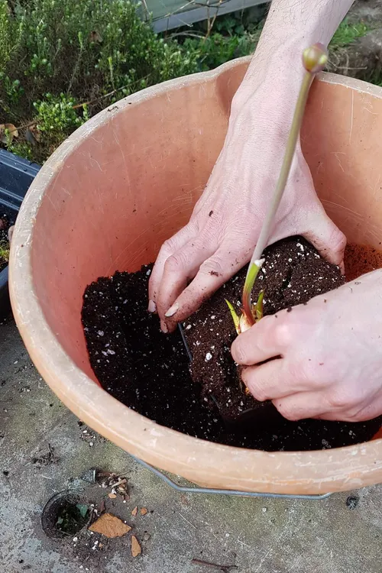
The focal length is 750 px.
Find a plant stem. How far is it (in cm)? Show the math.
Location: (283, 175)
Opposite edges: (249, 322), (318, 44)
Size in pixels = sqrt((318 - 249)^2 + (322 - 44)^2) = 286 px
Physical size ≈ 19.1 cm
Depth = focal length * physical size / size in pixels = 750 * 19.1 / 286 = 50.1 cm
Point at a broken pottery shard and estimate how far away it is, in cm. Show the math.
Location: (110, 526)
Opposite edges: (92, 524), (131, 529)
Size in pixels = sqrt((131 - 92)^2 + (529 - 524)^2) = 39 px
Physical size ≈ 4.4 cm
Depth = focal length * physical size / size in pixels = 750 * 4.4 / 39 = 84.6 cm
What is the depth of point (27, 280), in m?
0.613
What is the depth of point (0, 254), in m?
0.995
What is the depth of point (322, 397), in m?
0.583
